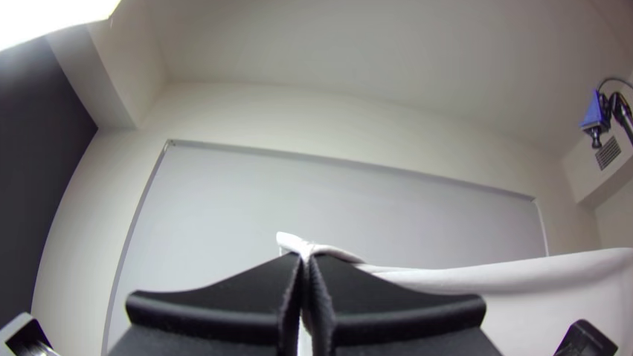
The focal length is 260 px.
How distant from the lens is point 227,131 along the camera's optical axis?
40.11 inches

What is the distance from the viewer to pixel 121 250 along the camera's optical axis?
28.67 inches

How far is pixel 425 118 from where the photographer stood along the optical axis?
3.623ft

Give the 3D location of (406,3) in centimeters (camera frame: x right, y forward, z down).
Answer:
(34.7, 76.6, -66.7)

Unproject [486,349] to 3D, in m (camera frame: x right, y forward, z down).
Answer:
(0.032, 0.032, 0.031)

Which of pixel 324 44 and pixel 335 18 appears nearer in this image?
pixel 335 18

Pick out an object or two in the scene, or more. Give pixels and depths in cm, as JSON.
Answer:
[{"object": "large framed panel", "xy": [337, 199], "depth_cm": 86.7}]

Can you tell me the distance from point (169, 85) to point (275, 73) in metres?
0.63

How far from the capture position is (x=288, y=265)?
0.267 ft

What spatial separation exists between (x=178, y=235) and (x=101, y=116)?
89.4cm

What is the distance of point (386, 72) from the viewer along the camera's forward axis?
1.03m

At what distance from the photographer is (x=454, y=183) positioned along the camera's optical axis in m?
0.92

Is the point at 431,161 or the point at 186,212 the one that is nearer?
the point at 186,212

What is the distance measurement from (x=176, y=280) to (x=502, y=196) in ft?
4.27

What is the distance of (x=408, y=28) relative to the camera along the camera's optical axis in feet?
2.79

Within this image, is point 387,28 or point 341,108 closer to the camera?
point 387,28

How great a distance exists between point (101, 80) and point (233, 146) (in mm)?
755

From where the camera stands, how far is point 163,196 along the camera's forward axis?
2.785ft
